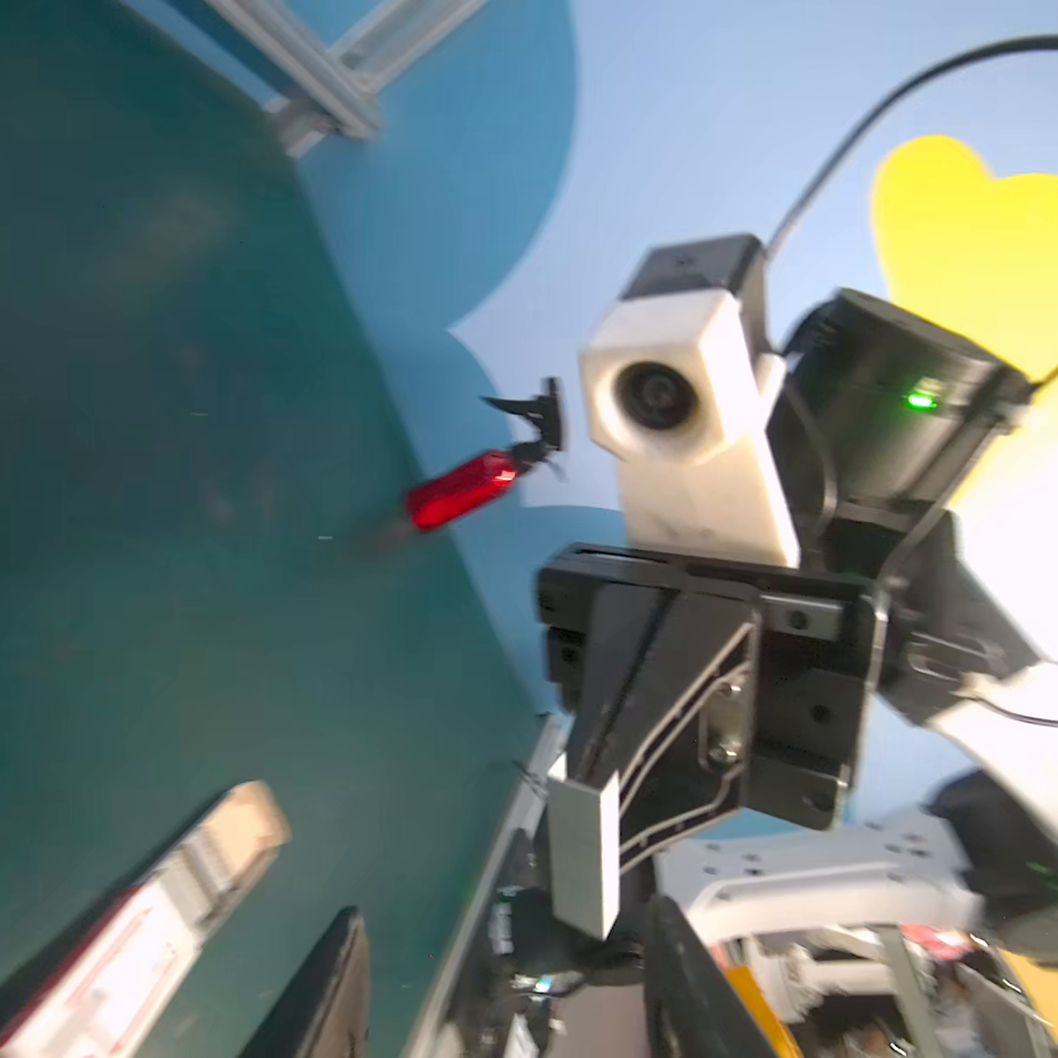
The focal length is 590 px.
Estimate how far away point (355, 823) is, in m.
0.377
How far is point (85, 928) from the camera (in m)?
0.230
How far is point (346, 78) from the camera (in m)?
0.560
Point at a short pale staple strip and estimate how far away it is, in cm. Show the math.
Position in the image: (578, 852)
Opposite edges: (582, 784), (582, 932)
Size in pixels = 932 - 784 = 148 px
Actual size ≈ 2.9 cm
Depth = focal length × actual size / size in pixels = 590 × 2.9 / 148 = 11.6 cm
